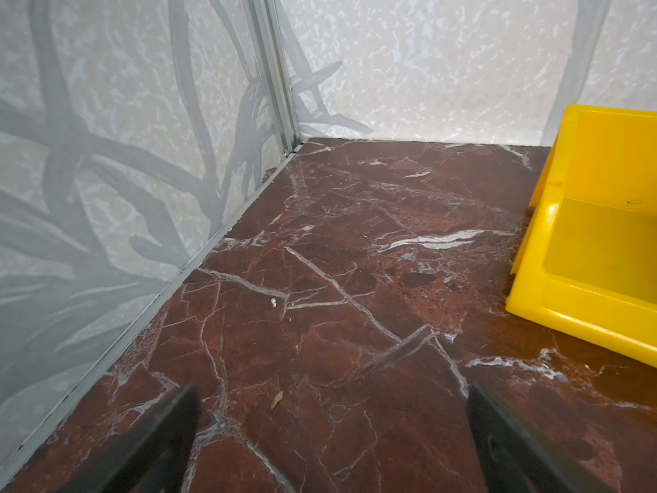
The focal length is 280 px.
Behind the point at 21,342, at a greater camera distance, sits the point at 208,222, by 15.6 cm.
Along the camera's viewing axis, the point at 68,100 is 22.9 cm out.
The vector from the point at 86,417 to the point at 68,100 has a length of 22.9 cm.
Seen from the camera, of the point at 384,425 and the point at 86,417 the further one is the point at 86,417.
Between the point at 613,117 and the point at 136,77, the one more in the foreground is the point at 613,117.
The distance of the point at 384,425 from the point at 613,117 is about 27.8 cm.
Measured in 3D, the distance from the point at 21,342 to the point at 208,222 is 20.3 cm.
